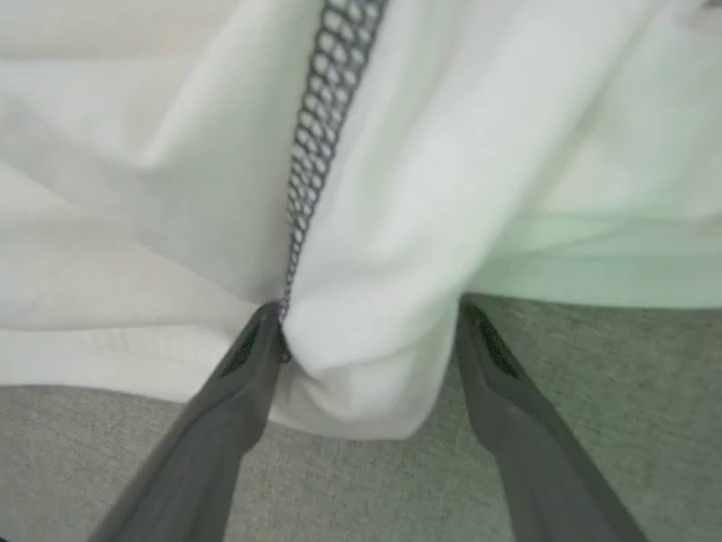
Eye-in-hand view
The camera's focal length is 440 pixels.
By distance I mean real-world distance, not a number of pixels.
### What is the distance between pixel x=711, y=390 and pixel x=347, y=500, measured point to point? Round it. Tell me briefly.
roughly 9 cm

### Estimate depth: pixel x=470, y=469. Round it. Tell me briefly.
Maybe 10 cm.

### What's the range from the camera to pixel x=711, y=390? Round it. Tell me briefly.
About 9 cm.

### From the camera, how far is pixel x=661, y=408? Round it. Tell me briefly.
Approximately 9 cm.

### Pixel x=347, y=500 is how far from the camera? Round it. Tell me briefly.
Somewhere near 11 cm.

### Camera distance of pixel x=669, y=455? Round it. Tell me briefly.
Approximately 9 cm.

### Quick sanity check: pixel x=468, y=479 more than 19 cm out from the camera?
no

